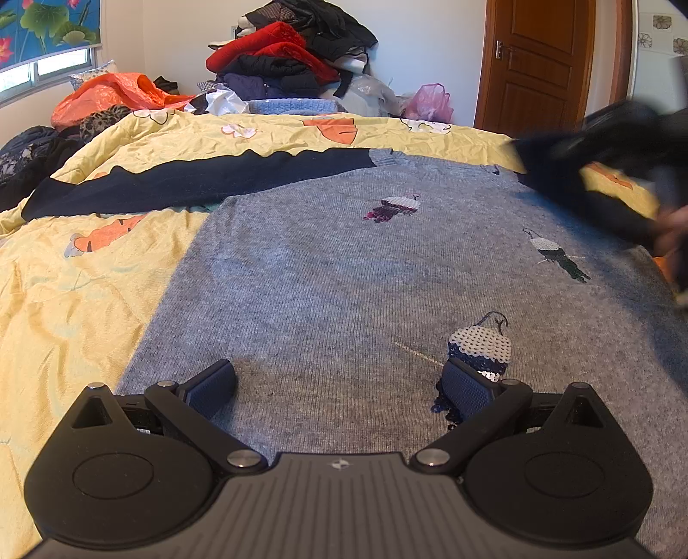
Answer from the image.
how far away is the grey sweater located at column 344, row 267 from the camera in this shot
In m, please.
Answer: 0.198 m
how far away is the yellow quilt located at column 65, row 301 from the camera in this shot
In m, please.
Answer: 0.166 m
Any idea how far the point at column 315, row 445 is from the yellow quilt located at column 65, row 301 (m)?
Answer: 0.198 m
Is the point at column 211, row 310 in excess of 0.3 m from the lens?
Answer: no
